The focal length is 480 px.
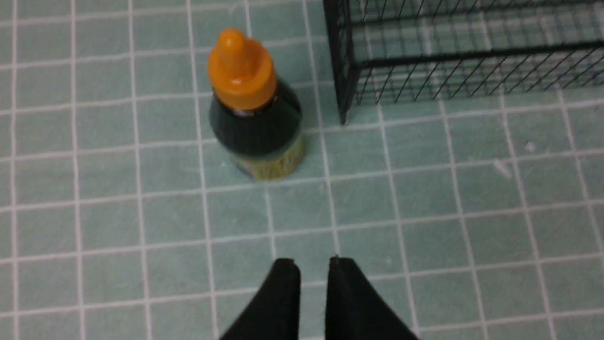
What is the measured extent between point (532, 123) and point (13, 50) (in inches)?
16.49

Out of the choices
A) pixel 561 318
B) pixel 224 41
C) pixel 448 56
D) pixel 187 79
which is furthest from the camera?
pixel 187 79

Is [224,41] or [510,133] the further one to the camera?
[510,133]

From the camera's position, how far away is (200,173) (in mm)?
369

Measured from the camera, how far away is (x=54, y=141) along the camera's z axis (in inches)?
14.82

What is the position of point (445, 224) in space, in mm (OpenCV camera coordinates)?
(107, 41, 358)

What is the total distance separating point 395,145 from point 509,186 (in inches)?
3.54

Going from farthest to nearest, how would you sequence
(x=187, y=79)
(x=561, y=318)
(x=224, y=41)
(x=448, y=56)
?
(x=187, y=79) → (x=561, y=318) → (x=448, y=56) → (x=224, y=41)

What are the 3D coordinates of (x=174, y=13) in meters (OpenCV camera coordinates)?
(-0.106, -0.130, 0.403)

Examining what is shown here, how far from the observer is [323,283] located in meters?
0.350

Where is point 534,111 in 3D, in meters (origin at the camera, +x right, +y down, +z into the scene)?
(0.181, -0.045, 0.378)

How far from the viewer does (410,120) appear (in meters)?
0.377

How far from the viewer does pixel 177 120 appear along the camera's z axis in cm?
37.9

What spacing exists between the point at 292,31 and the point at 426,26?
4.33 inches

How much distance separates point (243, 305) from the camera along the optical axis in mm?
349

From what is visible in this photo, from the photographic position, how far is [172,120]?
1.245ft

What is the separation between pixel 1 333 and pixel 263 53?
0.290 m

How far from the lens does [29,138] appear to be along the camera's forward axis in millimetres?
378

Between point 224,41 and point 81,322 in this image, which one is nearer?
point 224,41

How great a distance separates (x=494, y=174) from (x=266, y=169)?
0.177m

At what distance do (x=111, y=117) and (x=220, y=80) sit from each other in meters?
0.197

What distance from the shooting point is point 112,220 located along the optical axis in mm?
362

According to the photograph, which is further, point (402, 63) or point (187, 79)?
point (187, 79)
